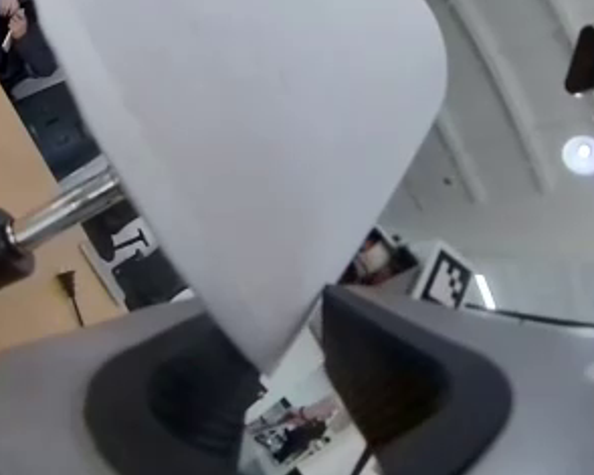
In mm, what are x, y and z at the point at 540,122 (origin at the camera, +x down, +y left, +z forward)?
(-1507, -3814, 3799)

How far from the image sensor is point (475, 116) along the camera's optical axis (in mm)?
4495

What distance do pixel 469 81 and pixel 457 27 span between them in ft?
3.034

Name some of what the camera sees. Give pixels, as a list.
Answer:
- shade [249, 93]

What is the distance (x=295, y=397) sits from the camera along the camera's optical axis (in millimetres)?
6851

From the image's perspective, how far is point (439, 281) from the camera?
25.8 cm

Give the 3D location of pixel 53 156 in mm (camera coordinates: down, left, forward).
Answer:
(-406, 1511, 1525)

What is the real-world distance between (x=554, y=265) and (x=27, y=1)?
738.6 cm

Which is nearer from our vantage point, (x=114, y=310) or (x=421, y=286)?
(x=421, y=286)

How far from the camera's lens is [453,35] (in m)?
3.833

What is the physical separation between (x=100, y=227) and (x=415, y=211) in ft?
20.607

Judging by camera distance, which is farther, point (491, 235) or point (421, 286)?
point (491, 235)

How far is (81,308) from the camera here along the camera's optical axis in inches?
17.16

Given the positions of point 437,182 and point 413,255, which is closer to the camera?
point 413,255

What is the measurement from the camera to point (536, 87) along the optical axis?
3514 millimetres

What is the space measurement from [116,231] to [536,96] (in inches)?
219.33

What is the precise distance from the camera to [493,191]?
200.29 inches

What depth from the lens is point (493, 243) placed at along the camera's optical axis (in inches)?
224.15
